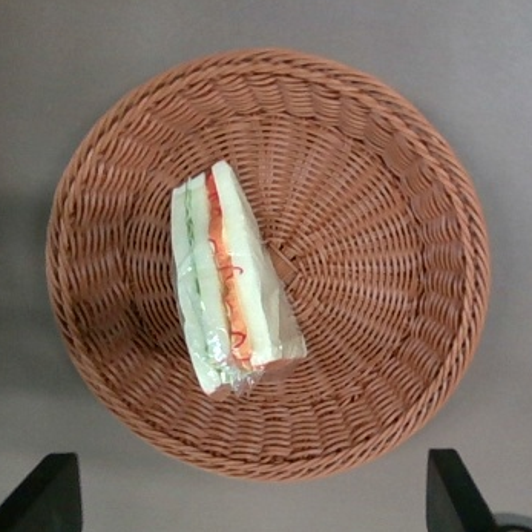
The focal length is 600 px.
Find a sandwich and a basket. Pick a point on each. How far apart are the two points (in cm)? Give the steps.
Sandwich: at (227, 279), depth: about 35.3 cm
Basket: at (371, 256), depth: about 42.3 cm
Gap in the image plane: about 9.1 cm
Depth gap = 42.3 - 35.3 = 7.0 cm
Total distance = sqrt(gap in the image plane^2 + depth gap^2) = sqrt(9.1^2 + 7.0^2) = 11.5 cm
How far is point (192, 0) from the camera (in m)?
0.405
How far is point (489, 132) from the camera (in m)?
0.417
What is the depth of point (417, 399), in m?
0.408
